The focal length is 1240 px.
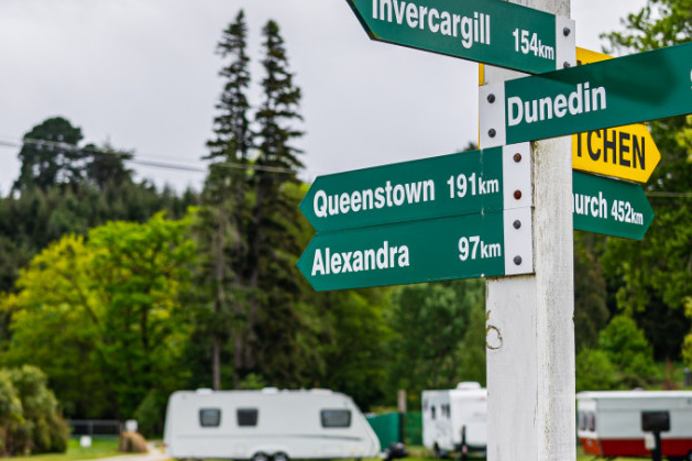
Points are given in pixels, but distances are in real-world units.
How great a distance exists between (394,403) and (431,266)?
193ft

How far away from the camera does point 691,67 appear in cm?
250

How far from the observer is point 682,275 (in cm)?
3205

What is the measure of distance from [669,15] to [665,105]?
3109 centimetres

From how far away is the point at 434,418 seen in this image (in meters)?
40.2

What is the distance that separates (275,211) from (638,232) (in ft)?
158

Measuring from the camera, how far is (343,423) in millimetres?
36647

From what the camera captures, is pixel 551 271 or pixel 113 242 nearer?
pixel 551 271

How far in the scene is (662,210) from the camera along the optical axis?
3228 centimetres

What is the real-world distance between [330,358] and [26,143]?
37.6 meters

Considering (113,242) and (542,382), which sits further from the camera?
(113,242)

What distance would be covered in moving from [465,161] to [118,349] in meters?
63.3

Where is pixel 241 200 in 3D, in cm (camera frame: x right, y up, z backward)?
(-435, 124, -5120)

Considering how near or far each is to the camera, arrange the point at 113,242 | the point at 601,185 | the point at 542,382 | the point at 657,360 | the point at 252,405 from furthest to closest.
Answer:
the point at 113,242 → the point at 657,360 → the point at 252,405 → the point at 601,185 → the point at 542,382

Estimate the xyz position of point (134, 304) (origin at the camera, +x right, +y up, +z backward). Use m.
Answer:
(-10.94, -3.81, -63.61)

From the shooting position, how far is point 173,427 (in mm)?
36399

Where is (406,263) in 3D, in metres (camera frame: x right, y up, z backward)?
(0.13, -0.07, -2.74)

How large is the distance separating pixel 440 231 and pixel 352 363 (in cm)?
5938

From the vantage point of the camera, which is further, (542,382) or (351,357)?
(351,357)

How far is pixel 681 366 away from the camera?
54714mm

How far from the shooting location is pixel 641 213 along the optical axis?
2950 mm

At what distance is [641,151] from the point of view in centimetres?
296

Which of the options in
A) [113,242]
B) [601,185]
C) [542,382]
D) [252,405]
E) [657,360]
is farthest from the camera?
[113,242]
